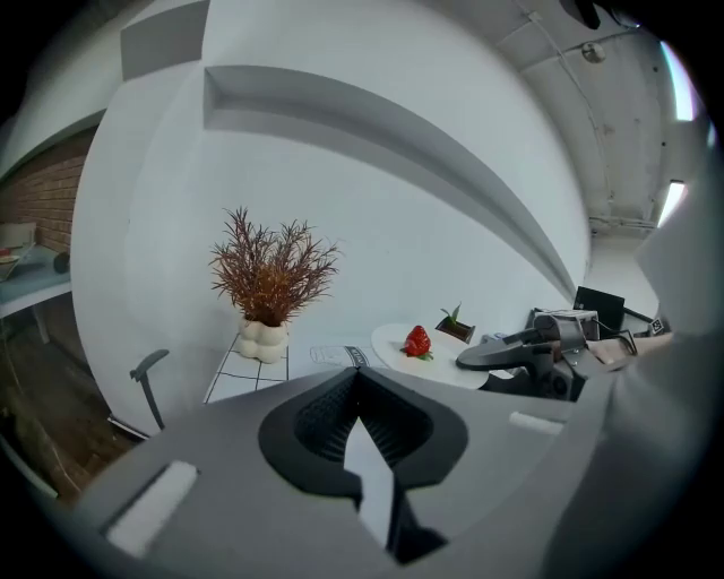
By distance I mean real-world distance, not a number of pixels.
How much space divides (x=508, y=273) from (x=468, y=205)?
53.1 cm

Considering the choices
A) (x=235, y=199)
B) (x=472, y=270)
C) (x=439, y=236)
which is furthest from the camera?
(x=472, y=270)

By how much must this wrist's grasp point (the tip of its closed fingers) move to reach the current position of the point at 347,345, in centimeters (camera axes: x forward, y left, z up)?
(32.8, 4.1, -10.1)

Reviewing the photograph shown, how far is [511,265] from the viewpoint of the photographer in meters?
0.84

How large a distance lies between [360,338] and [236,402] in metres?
0.45

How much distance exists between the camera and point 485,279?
779mm

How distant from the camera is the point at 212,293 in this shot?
1.415ft

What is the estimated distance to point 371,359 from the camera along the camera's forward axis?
1.313 feet

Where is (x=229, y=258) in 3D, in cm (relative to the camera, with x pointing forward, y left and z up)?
(24.3, 22.0, 4.9)

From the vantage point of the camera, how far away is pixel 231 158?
1.220 feet

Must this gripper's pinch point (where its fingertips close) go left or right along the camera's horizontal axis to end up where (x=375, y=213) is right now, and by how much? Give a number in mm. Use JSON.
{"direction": "right", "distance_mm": 41}

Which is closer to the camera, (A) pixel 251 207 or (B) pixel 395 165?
(A) pixel 251 207

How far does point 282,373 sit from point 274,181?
0.51 m

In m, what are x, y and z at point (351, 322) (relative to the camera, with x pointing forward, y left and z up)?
(0.594, 0.033, -0.126)

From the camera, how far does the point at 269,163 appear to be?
414mm

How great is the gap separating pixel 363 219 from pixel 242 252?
391mm

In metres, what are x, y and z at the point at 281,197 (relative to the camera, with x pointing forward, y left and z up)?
(0.448, 0.237, 0.269)

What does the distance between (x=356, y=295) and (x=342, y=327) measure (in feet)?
0.41

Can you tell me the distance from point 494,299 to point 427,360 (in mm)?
958

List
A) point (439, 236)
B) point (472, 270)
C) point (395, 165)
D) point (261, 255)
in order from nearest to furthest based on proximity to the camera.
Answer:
point (261, 255)
point (395, 165)
point (439, 236)
point (472, 270)

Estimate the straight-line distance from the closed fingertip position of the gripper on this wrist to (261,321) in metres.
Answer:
0.24

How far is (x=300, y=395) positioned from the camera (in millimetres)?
71

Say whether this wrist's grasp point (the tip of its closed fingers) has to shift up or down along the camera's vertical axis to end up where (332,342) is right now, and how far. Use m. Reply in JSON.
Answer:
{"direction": "down", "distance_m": 0.090}

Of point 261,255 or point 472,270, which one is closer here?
point 261,255

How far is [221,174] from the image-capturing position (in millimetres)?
374

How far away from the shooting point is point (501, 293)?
85.7 centimetres

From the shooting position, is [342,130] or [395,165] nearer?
[342,130]
